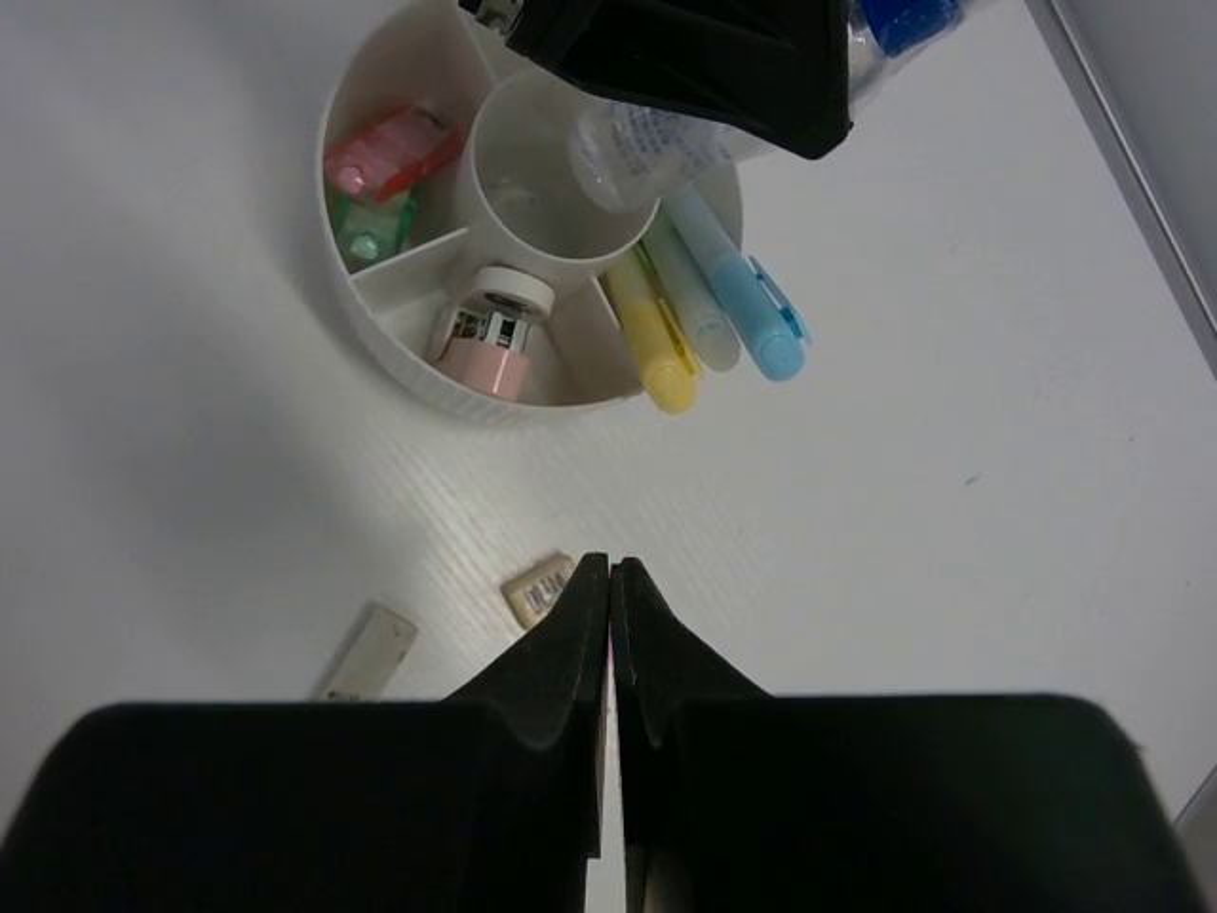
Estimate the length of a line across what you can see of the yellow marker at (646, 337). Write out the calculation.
Real size ~ 1.7 cm
Edges: (630, 347), (674, 322)
Size in pixels = sqrt((674 - 630)**2 + (347 - 322)**2) = 51 px
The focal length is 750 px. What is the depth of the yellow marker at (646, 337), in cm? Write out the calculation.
Depth = focal length * real size / size in pixels = 750 * 1.7 / 51 = 25.0 cm
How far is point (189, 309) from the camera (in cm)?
29.7
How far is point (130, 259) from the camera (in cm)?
29.1
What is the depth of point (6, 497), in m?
0.274
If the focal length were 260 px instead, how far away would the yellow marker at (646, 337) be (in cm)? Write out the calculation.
Depth = focal length * real size / size in pixels = 260 * 1.7 / 51 = 8.7 cm
